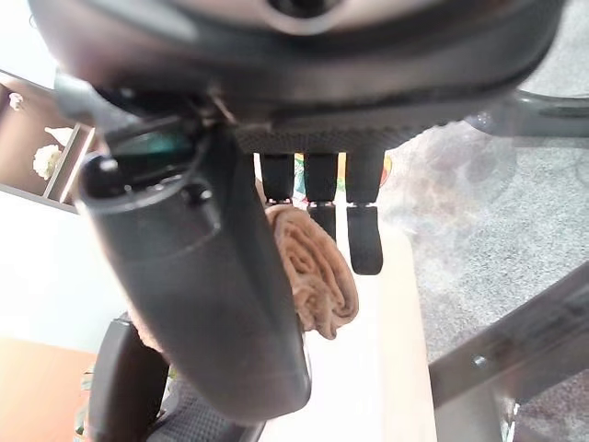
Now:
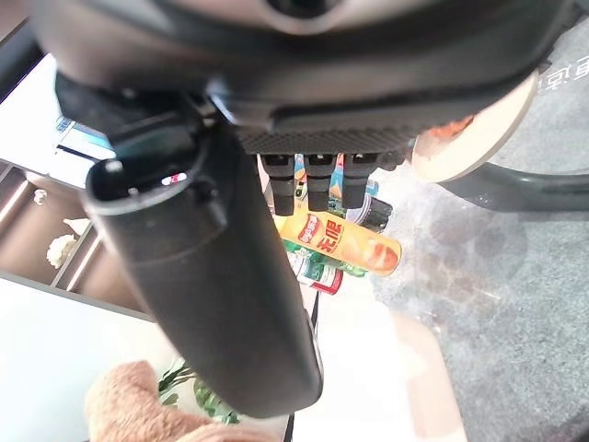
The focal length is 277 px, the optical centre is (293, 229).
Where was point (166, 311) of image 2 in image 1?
on the gripper
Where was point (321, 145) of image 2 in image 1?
on the gripper
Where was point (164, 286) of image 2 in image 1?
on the gripper
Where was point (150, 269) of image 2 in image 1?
on the gripper
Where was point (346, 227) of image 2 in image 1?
hidden
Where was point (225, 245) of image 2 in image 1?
on the gripper
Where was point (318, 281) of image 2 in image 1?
hidden
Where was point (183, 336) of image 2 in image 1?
on the gripper
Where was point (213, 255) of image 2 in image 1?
on the gripper
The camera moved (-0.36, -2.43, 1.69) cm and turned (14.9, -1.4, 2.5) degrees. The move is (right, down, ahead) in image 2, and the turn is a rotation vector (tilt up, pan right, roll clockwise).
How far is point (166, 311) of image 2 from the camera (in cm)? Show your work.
Same point in image 1: it moves with the camera, so can't triangulate
Depth ≈ 7.0 cm
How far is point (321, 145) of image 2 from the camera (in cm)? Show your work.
Same point in image 1: it moves with the camera, so can't triangulate
Depth ≈ 7.6 cm
